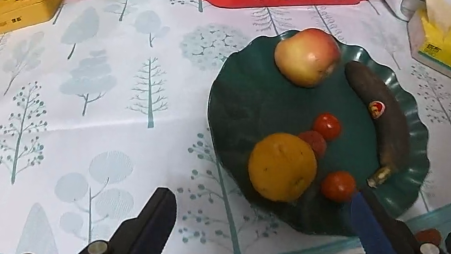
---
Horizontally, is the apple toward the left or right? right
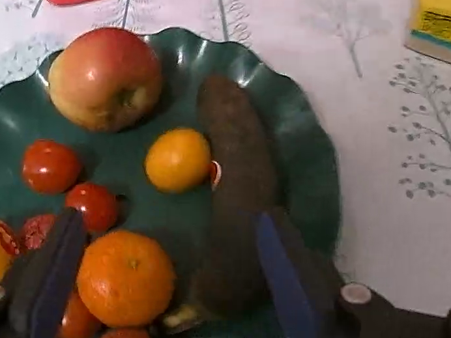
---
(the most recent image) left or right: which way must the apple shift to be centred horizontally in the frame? right
